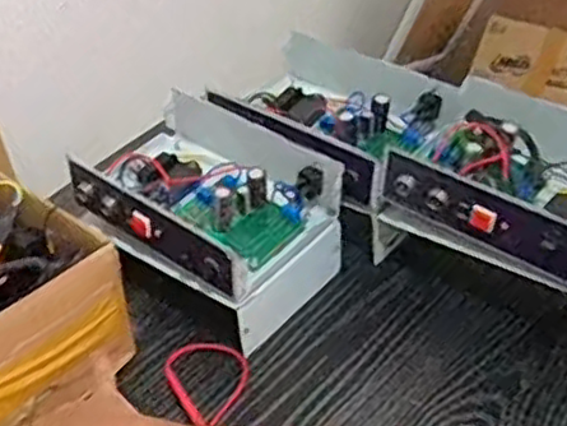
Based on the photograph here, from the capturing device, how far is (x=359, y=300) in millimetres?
744

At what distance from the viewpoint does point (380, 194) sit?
0.737m

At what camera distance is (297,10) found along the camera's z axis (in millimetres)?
1798

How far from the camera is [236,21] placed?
168.8 centimetres

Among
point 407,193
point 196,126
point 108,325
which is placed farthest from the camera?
point 196,126

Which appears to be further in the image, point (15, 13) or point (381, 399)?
point (15, 13)

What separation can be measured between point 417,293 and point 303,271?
4.05 inches

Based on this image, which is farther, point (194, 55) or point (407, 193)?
point (194, 55)

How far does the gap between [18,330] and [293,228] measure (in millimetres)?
265

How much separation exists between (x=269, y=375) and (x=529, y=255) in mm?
228

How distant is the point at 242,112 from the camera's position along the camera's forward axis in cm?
77.0

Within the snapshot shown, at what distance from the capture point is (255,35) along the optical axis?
5.653 feet

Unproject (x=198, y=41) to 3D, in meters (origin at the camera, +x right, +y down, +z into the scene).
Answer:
(-0.175, -0.341, 1.626)

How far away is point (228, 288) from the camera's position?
652 mm

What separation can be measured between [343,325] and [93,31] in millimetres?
1003

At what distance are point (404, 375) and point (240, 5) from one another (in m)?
1.182

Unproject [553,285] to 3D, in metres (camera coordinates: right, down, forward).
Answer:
(0.211, 0.058, 0.668)

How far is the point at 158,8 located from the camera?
1559 millimetres

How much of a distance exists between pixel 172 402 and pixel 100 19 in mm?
1033

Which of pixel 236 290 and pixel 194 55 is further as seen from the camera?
pixel 194 55

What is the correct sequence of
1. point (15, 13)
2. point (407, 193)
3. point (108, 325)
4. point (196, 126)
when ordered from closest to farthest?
point (108, 325)
point (407, 193)
point (196, 126)
point (15, 13)

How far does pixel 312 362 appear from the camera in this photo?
2.262 feet

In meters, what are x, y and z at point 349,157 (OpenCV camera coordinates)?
(0.056, -0.048, 0.733)
